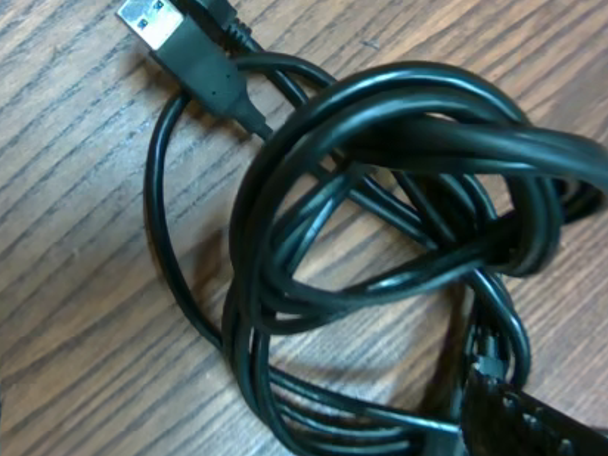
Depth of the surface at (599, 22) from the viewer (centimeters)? 19.9 cm.
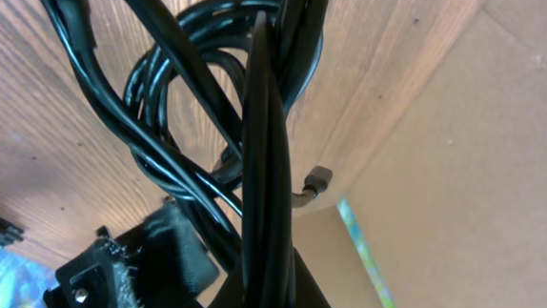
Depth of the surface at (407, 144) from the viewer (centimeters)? 67.1 cm.
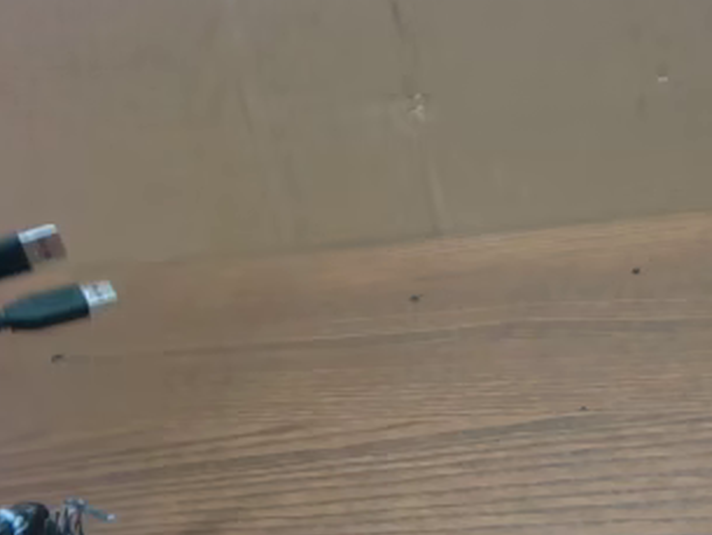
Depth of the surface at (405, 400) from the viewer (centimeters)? 44.7 cm.
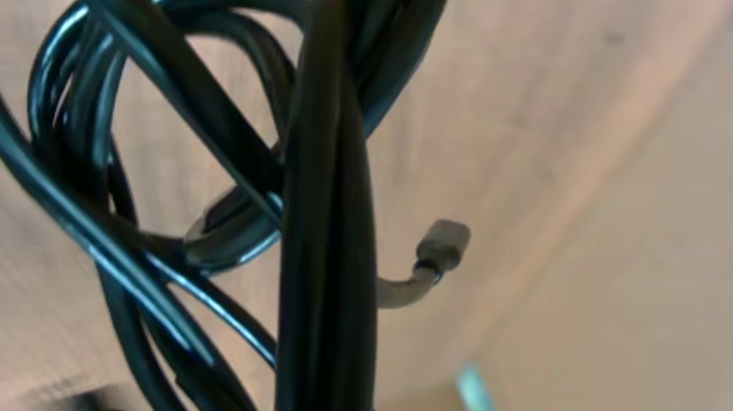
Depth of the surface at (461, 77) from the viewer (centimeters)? 42.7 cm.
